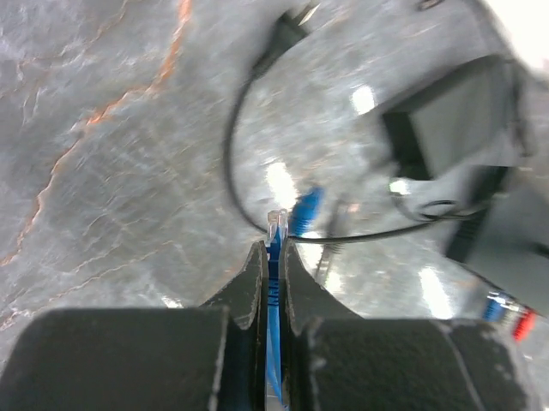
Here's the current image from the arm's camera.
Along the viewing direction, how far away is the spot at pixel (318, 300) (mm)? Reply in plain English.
The z-distance from the camera to the spot at pixel (318, 300) is 84 millimetres.
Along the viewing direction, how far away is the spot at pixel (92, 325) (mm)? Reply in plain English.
The z-distance from the camera to the spot at pixel (92, 325) is 33 millimetres.
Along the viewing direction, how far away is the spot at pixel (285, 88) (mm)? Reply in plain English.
The z-distance from the camera to the spot at pixel (285, 88) is 234 millimetres.
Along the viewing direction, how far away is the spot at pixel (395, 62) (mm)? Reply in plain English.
The z-distance from the camera to the spot at pixel (395, 62) is 264 millimetres.
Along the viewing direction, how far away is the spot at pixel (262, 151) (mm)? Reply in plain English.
The z-distance from the camera to the spot at pixel (262, 151) is 235 millimetres.
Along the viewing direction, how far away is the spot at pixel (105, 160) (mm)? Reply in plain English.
The z-distance from the camera to the spot at pixel (105, 160) is 199 millimetres.
